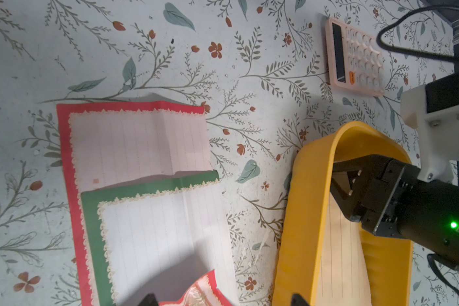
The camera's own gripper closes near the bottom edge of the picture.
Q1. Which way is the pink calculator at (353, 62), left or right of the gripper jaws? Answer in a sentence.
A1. Aligning the TCP with the pink calculator at (353, 62) requires a shift to the right.

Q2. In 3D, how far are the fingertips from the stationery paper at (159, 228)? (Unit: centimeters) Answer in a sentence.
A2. The straight-line distance between the gripper tips and the stationery paper at (159, 228) is 11.1 centimeters.

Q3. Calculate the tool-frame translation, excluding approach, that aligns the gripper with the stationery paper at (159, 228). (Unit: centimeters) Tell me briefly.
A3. You'd move 5.4 centimeters left and 3.4 centimeters down.

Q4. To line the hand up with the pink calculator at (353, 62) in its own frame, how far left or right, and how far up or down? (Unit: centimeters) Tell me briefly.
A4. Shift 18.5 centimeters right and 8.7 centimeters up.

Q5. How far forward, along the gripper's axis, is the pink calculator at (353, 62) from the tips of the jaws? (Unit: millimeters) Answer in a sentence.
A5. Counting only the direction the gripper points, the pink calculator at (353, 62) is ahead of the jaw tips by 282 millimeters.

